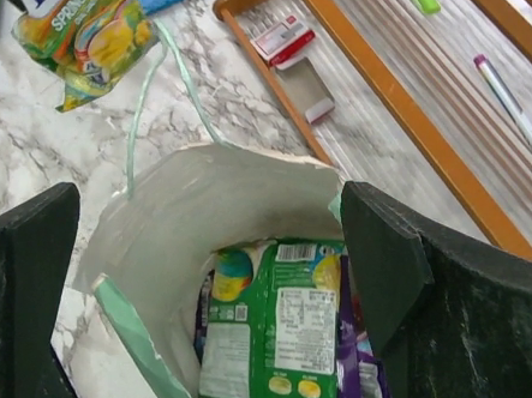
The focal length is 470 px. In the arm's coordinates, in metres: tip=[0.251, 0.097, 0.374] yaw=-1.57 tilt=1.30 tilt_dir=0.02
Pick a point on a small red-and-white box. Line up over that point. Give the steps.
Small red-and-white box: pixel (279, 43)
Going straight down, the gripper lands at: (250, 286)
Offset right in the picture ≈ 0.040 m
Offset up in the picture ≈ 0.283 m
Picture right, in the arm's axes = (cos(yaw), sin(yaw)) = (cos(-1.57), sin(-1.57)) = (0.001, -1.000)
Picture up, in the arm's axes = (-sin(yaw), cos(yaw)) = (1.000, 0.001)
Move = offset right × picture right + offset up × picture up = 0.040 × (0.001, -1.000) + 0.283 × (1.000, 0.001) = (0.283, -0.040) m
Target = tip + move = (0.251, 0.097) + (0.283, -0.040) = (0.534, 0.057) m
Distance to move = √(0.283² + (-0.040)²) = 0.286 m
Already lined up (within 0.02 m)? 0.286 ≥ 0.02, so no
